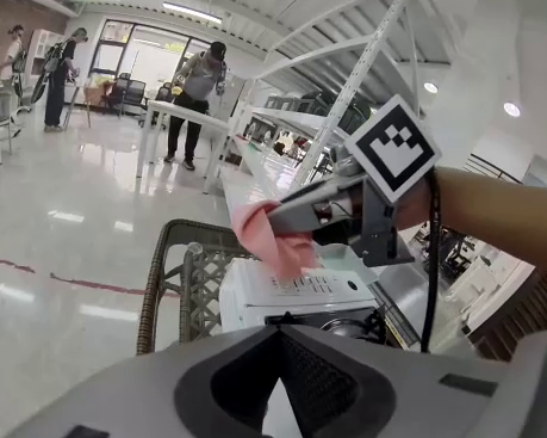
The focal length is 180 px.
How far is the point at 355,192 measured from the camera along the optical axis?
0.501 ft

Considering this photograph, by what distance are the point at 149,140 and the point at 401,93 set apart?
10.897ft

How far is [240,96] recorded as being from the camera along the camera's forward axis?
4.29 meters

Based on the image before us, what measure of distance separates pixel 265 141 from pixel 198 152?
1.51 m

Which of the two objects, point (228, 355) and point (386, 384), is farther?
point (228, 355)

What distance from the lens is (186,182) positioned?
2.06 meters

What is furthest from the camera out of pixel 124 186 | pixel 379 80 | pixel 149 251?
pixel 124 186

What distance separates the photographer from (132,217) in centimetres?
119.3

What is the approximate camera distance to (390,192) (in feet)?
0.43

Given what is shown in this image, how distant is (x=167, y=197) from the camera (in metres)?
1.62

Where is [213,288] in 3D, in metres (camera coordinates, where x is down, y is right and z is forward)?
(0.116, -0.101, 0.281)

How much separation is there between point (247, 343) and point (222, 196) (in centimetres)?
217.3

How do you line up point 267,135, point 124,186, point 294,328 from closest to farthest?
point 294,328 < point 124,186 < point 267,135

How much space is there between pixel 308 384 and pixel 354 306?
0.22 meters

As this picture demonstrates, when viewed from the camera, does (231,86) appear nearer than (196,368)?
No

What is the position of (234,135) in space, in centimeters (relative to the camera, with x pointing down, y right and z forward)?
(-109.1, -51.0, 222.7)

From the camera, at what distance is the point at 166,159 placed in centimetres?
233.0

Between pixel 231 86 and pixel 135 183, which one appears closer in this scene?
pixel 135 183

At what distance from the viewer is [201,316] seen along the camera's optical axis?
0.23 m

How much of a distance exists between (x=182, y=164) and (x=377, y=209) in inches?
111.63

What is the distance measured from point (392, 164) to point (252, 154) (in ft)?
5.35

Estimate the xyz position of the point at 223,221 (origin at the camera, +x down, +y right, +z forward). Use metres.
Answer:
(0.020, -0.483, 1.699)

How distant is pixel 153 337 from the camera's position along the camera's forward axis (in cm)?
16.4
